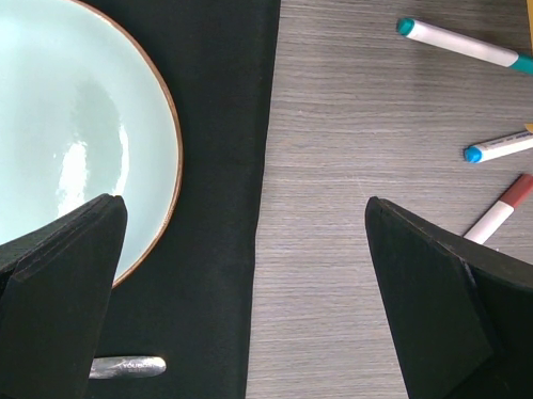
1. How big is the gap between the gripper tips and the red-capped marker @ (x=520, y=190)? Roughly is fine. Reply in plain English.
It measures 27 centimetres.
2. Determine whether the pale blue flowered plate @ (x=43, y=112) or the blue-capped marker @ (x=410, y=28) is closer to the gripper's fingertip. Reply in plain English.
I'd say the pale blue flowered plate.
